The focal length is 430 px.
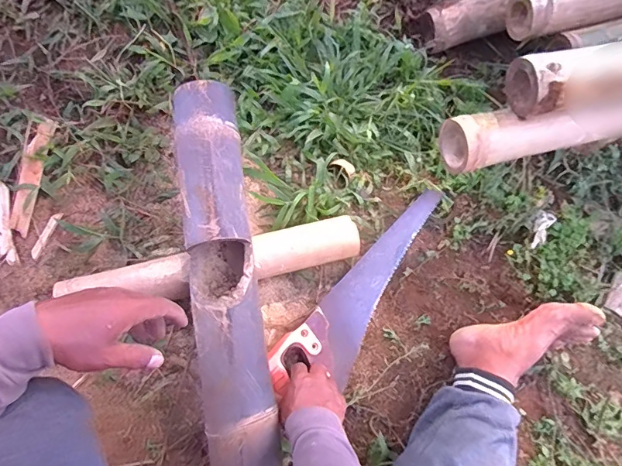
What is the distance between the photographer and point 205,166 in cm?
60.9

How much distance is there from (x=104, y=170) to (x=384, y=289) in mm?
532

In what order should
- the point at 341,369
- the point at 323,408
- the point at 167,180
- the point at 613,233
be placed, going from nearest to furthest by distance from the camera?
1. the point at 323,408
2. the point at 341,369
3. the point at 167,180
4. the point at 613,233

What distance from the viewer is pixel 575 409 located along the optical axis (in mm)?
760

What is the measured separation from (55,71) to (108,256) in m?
0.368

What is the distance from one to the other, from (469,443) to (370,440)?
6.26 inches

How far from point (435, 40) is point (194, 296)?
68.2cm

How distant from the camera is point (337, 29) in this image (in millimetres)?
891

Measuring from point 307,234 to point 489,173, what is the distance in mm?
364

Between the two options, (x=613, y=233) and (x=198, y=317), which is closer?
(x=198, y=317)

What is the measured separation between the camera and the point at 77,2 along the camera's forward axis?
2.607 ft

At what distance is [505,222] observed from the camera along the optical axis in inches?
32.46

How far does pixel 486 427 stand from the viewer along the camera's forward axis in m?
0.611

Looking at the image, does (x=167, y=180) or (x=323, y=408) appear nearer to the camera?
(x=323, y=408)

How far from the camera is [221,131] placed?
0.633 metres

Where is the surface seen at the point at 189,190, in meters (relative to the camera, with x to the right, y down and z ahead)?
(-0.176, -0.062, 0.612)

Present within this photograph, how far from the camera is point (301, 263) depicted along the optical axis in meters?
0.717

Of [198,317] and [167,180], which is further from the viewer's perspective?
[167,180]

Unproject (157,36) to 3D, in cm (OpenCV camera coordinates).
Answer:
(-29.9, -38.1, 82.1)

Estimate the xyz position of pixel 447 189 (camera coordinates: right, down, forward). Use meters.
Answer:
(0.250, -0.081, 0.834)

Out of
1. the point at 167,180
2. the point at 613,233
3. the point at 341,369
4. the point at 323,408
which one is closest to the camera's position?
the point at 323,408

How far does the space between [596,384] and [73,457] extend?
31.74 inches

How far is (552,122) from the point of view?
2.108ft
